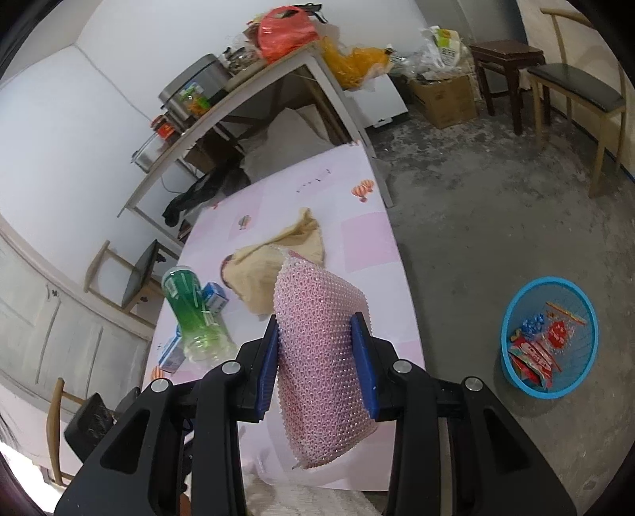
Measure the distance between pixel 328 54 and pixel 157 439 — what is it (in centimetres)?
172.5

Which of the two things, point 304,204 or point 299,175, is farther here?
point 299,175

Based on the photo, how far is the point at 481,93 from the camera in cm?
94.8

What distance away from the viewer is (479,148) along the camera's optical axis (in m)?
0.862

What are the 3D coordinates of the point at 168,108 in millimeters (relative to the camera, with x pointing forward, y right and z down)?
(654, -539, -570)

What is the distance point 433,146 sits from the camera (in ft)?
3.387

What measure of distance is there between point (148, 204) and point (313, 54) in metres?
1.363

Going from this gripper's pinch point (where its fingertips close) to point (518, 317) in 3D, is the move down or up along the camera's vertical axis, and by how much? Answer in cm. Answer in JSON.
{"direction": "down", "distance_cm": 8.8}

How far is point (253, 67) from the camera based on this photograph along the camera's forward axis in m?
0.538

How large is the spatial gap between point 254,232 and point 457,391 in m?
0.474

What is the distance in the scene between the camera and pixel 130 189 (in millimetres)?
1431

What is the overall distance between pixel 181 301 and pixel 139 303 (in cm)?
122.8

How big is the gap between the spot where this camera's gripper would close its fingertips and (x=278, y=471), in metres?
0.209

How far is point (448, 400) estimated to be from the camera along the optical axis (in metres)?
0.062

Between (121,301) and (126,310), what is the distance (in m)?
0.186

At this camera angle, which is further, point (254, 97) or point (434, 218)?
point (254, 97)

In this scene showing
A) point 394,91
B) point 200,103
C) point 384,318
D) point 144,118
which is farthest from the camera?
point 144,118

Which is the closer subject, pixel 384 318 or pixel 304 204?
pixel 384 318

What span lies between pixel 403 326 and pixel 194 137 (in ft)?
2.848

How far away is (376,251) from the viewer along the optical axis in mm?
303

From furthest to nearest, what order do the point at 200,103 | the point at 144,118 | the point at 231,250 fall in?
the point at 144,118, the point at 200,103, the point at 231,250

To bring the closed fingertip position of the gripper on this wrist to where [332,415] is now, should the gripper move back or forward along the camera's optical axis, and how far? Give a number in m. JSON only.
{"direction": "back", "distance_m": 0.045}

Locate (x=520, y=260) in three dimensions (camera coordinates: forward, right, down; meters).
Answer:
(0.558, 0.636, -0.009)

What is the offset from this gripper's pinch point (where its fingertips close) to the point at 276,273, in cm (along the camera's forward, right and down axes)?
(18.6, -5.0, -2.3)

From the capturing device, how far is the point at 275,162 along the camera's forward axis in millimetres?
1224

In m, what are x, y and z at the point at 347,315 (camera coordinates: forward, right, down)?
(0.114, 0.016, 0.025)

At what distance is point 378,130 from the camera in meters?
1.375
